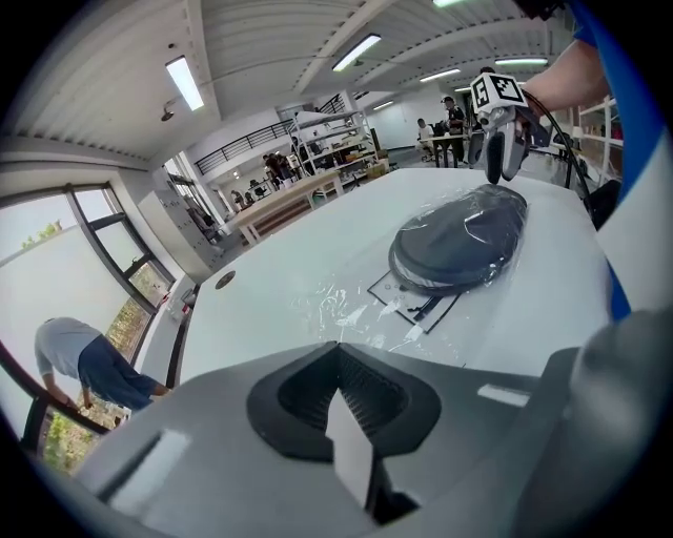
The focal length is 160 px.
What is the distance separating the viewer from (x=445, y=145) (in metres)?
2.380

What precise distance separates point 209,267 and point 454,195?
3480 millimetres

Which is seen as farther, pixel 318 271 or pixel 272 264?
pixel 272 264

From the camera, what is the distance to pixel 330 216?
380mm

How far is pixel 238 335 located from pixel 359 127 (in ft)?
16.556

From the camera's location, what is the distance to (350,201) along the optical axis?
42.4 cm

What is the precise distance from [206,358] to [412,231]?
0.349m

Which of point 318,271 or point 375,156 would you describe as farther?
point 375,156

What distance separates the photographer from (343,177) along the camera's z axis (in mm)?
4013

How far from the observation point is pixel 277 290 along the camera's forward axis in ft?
0.740

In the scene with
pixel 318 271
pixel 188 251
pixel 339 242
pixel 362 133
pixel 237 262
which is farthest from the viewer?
pixel 362 133

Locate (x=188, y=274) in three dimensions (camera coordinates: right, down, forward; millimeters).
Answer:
(-2710, 157, 2344)

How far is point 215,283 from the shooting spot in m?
0.326

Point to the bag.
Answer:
(347,304)

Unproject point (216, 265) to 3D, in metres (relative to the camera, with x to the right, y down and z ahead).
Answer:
(-2.456, -0.022, 2.859)

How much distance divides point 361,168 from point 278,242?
4.740 meters

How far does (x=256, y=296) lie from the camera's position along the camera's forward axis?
23.2cm

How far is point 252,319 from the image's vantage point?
19.5cm
